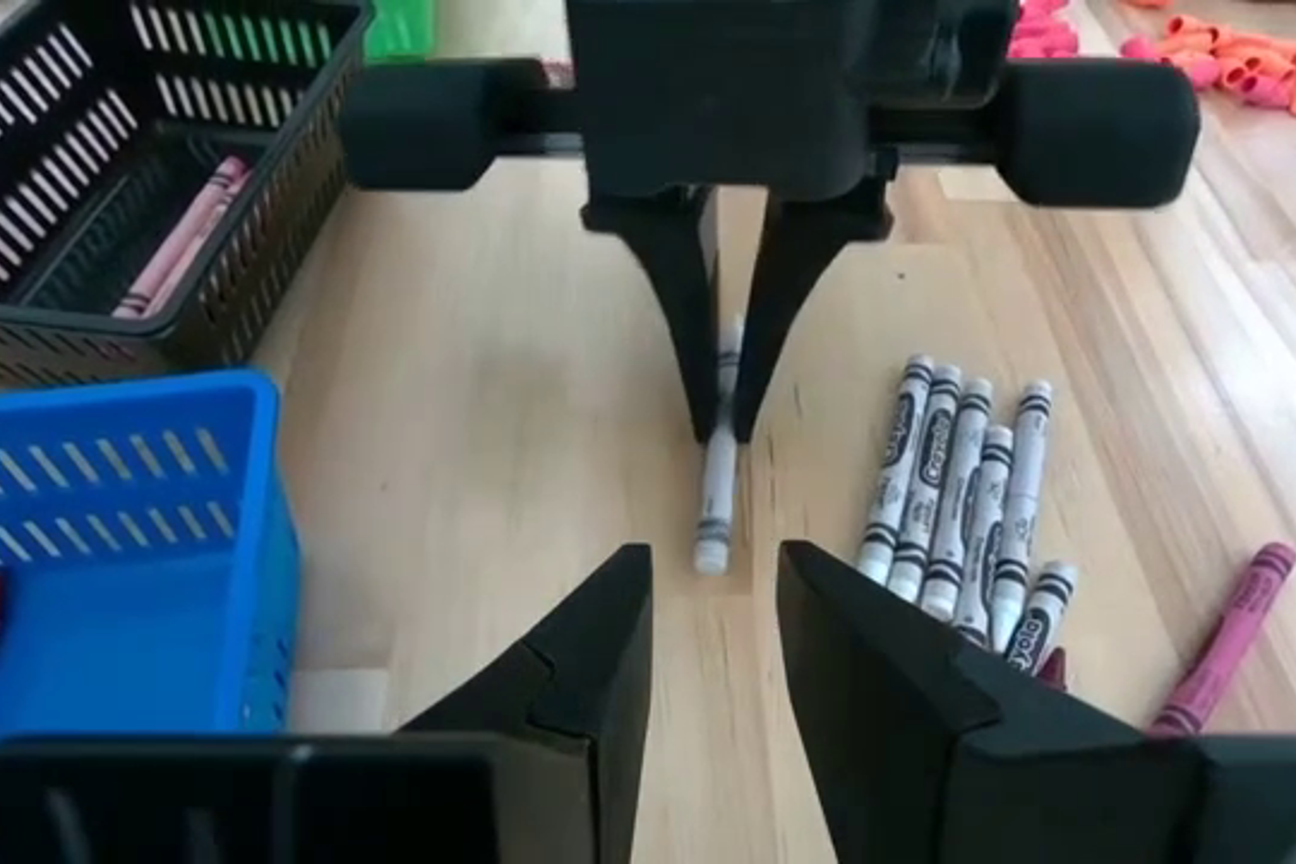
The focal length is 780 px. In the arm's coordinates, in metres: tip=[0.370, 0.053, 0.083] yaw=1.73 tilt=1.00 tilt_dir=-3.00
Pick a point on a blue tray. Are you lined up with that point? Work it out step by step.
Blue tray: pixel (104, 488)
Where the gripper would land if lowered straight down: (679, 748)
Gap right in the image ≈ -0.137 m
Gap up in the image ≈ 0.047 m
Image right, in the arm's axes = (cos(yaw), sin(yaw)) = (cos(1.73), sin(1.73)) = (-0.159, 0.987)
Image up, in the arm's axes = (-sin(yaw), cos(yaw)) = (-0.987, -0.159)
Move = gap right × image right + gap up × image up = -0.137 × (-0.159, 0.987) + 0.047 × (-0.987, -0.159) = (-0.025, -0.143) m
Target = tip + move = (0.370, 0.053) + (-0.025, -0.143) = (0.345, -0.090) m
Distance to move = √((-0.025)² + (-0.143)²) = 0.145 m
Lined up (within 0.02 m)? 0.145 ≥ 0.02, so no
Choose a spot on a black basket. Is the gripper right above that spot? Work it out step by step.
Black basket: pixel (61, 147)
Where the gripper would land if lowered straight down: (679, 748)
Gap right in the image ≈ -0.211 m
Gap up in the image ≈ 0.185 m
Image right, in the arm's axes = (cos(yaw), sin(yaw)) = (cos(1.73), sin(1.73)) = (-0.159, 0.987)
Image up, in the arm's axes = (-sin(yaw), cos(yaw)) = (-0.987, -0.159)
Move = gap right × image right + gap up × image up = -0.211 × (-0.159, 0.987) + 0.185 × (-0.987, -0.159) = (-0.149, -0.238) m
Target = tip + move = (0.370, 0.053) + (-0.149, -0.238) = (0.221, -0.185) m
Distance to move = √((-0.149)² + (-0.238)²) = 0.281 m
Lined up (within 0.02 m)? 0.281 ≥ 0.02, so no
